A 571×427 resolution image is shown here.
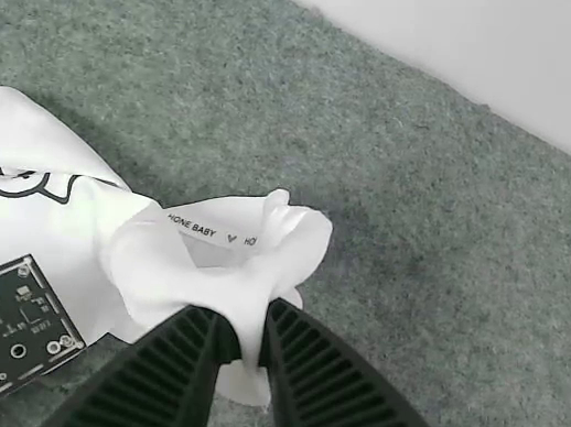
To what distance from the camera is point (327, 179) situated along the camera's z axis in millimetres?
321

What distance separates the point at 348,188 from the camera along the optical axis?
1.060ft

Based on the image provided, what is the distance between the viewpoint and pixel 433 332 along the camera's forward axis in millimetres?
319

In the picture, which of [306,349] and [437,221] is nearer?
[306,349]

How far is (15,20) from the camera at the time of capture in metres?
0.287

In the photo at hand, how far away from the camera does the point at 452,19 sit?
1.039 ft

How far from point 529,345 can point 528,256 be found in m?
0.061

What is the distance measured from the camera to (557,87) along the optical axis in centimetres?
33.6

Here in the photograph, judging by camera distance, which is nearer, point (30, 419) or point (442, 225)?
point (30, 419)

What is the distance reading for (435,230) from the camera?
1.100 ft

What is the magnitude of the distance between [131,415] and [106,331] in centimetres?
16.3

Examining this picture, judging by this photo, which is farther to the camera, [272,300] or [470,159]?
[470,159]

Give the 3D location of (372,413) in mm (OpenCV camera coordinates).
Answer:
(15, 35, 87)

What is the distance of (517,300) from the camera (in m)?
0.343

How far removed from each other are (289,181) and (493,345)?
174mm

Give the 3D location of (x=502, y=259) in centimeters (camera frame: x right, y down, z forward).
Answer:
(15.0, 3.2, 34.6)

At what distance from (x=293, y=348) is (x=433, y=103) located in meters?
0.290

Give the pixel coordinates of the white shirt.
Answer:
[230, 252]
